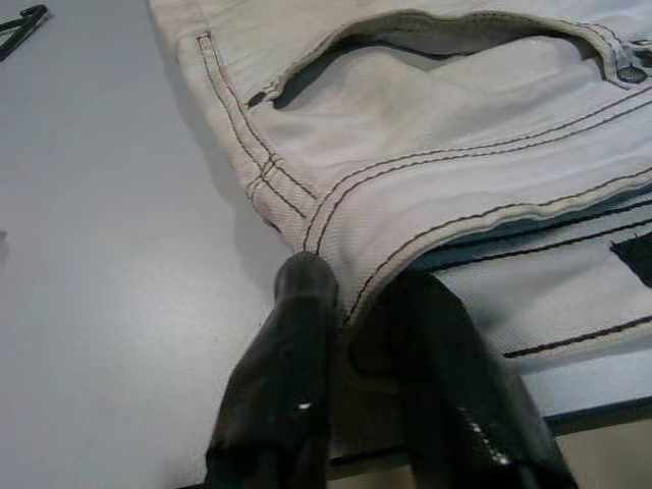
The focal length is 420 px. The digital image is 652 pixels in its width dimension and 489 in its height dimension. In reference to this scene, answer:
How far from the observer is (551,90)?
131 mm

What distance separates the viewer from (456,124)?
0.125 meters

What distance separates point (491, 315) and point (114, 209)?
0.136 m

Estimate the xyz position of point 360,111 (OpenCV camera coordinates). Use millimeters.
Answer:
(10, -46, 144)

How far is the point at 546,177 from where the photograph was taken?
0.339 ft

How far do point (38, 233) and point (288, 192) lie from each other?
10.3 centimetres

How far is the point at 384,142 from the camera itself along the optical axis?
0.130 meters

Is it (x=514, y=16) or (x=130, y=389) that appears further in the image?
(x=514, y=16)

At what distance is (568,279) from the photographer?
0.309 ft

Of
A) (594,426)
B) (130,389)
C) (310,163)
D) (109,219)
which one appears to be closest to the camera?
(594,426)

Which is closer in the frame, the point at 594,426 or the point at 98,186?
the point at 594,426

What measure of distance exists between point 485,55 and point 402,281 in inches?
4.28

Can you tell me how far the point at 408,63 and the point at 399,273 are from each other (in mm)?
101

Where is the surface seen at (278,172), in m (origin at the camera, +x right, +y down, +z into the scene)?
(-0.016, -0.023, 0.132)

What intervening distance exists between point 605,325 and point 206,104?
0.157 metres

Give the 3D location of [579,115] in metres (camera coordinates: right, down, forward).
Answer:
(0.074, -0.038, 0.123)

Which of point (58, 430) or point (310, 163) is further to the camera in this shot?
point (310, 163)

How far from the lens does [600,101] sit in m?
0.126

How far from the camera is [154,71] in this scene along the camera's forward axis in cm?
22.9

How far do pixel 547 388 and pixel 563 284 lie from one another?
23 millimetres

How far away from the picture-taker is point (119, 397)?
10.5 centimetres

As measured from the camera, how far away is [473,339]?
6.8 cm

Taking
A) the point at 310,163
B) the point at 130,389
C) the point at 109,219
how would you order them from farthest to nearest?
the point at 109,219 → the point at 310,163 → the point at 130,389
